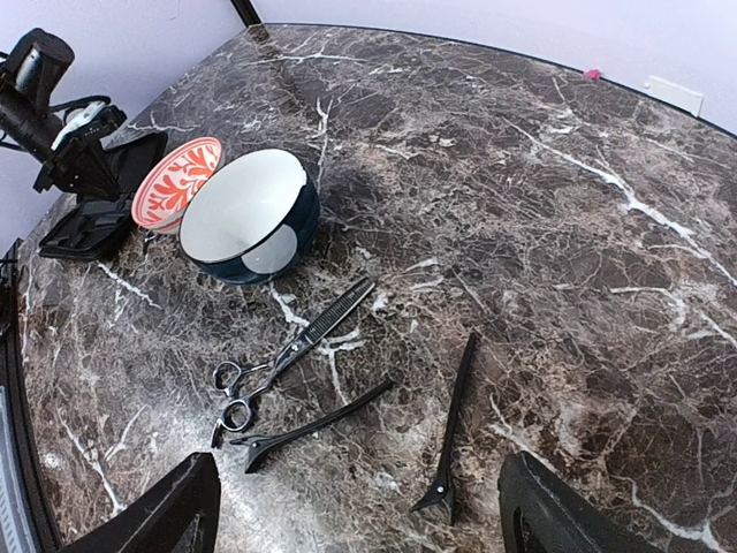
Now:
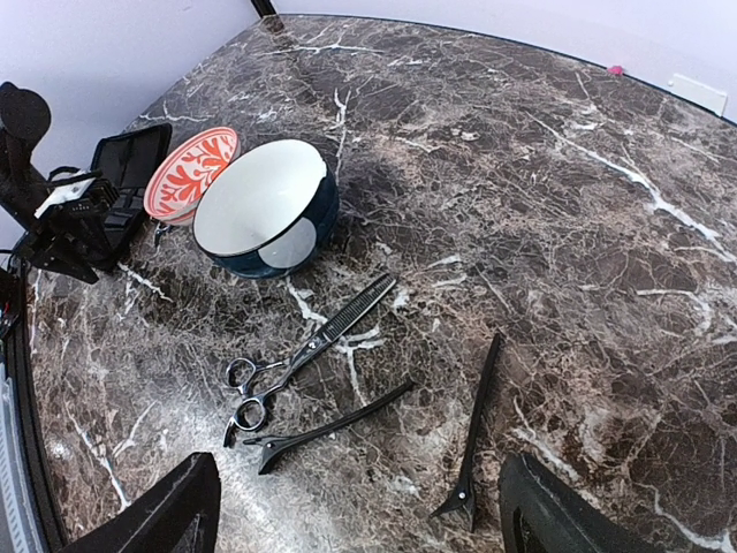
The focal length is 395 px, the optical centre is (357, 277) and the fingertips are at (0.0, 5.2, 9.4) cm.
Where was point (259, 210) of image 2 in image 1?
[243, 218]
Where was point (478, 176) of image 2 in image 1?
[455, 181]
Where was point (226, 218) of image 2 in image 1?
[211, 226]
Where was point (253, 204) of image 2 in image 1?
[237, 212]
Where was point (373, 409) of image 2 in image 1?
[354, 408]
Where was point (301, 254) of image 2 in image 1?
[282, 259]
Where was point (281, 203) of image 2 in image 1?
[263, 211]
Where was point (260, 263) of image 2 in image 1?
[244, 269]
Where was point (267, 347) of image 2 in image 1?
[252, 350]
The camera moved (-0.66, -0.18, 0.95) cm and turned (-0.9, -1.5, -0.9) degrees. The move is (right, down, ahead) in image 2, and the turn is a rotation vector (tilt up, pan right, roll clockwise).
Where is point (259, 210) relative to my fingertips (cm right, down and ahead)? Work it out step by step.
In image 1: (243, 218)
Lens distortion: small
Without the rotation = (243, 218) rotated by (0.9, 1.5, 0.9) degrees = (255, 210)
Parallax in x = 255 - 259 = -4 px, too small to triangulate
Depth ≈ 31.7 cm
Right of the camera ≈ -8.1 cm
Down from the camera ≈ -5.5 cm
From the fingertips = (right, down, depth) - fingertips = (-8.1, -5.5, 31.7) - (0.0, 5.2, 9.4) = (-8.1, -10.7, 22.3) cm
Between the fingers? no
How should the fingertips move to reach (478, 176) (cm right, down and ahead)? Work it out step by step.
In image 1: (455, 181)
Lens distortion: too large to triangulate
Depth ≈ 29.6 cm
Right of the camera ≈ 9.5 cm
Down from the camera ≈ -7.9 cm
From the fingertips = (right, down, depth) - fingertips = (9.5, -7.9, 29.6) - (0.0, 5.2, 9.4) = (9.5, -13.1, 20.2) cm
Between the fingers? no
